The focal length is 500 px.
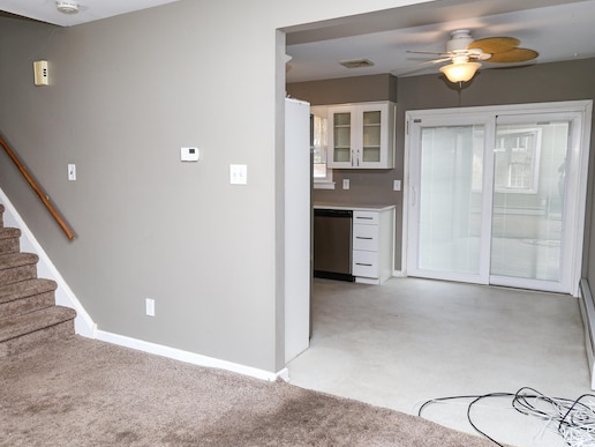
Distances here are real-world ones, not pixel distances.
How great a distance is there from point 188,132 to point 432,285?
138 inches

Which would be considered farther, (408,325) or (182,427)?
(408,325)

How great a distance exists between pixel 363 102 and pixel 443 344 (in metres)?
3.04

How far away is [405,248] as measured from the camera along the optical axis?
5.94 metres

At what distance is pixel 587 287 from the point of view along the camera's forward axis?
4.65 metres

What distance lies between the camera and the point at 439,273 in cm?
582

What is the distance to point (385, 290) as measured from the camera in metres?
5.30

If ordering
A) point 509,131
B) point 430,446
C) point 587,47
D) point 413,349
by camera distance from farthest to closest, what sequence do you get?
point 509,131 > point 587,47 > point 413,349 > point 430,446

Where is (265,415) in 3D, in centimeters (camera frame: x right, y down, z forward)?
(-17, 100, 260)

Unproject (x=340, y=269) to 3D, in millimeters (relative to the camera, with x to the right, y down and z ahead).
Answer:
(489, 525, 5701)

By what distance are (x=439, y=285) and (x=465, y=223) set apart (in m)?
0.77

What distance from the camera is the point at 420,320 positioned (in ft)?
14.1

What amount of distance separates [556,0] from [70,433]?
372 cm

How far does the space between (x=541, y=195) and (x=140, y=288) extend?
420 centimetres

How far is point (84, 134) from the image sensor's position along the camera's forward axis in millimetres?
3498

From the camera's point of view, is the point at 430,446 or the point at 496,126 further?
the point at 496,126

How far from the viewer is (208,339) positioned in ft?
10.5

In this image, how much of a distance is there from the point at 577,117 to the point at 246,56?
378 centimetres

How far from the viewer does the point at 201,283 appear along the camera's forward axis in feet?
10.4

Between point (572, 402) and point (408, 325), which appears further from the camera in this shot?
point (408, 325)

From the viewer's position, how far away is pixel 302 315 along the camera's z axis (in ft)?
11.6

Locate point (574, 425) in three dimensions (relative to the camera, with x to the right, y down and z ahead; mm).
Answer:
(1389, 1013, 2588)

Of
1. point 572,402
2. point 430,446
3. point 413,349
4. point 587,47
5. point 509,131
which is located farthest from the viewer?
point 509,131
